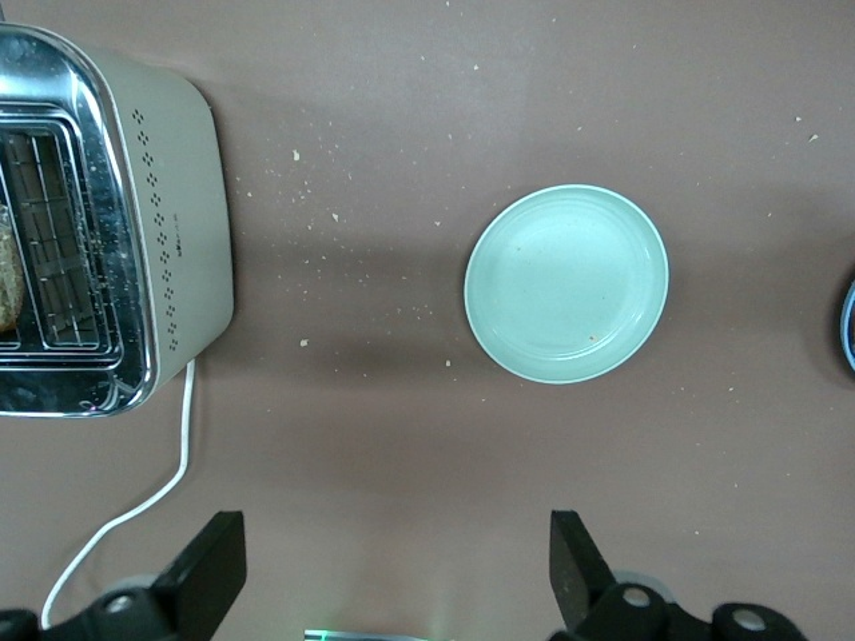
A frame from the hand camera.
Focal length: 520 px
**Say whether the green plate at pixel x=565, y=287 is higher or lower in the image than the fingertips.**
Higher

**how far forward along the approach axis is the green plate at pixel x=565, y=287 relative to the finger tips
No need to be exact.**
0.36 m

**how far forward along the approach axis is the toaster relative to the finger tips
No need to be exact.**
0.17 m

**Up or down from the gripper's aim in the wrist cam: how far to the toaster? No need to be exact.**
Up by 0.10 m

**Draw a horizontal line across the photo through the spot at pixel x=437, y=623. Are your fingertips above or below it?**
Above

